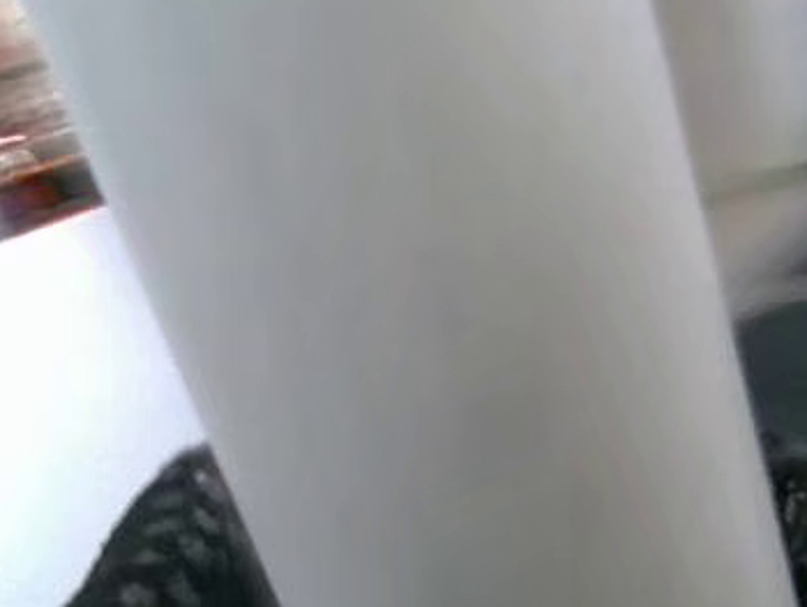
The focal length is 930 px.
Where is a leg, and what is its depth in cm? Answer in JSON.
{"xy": [443, 393], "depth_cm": 5.6}
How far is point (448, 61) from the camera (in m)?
0.055
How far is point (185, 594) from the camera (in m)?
0.069
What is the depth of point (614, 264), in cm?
5.7
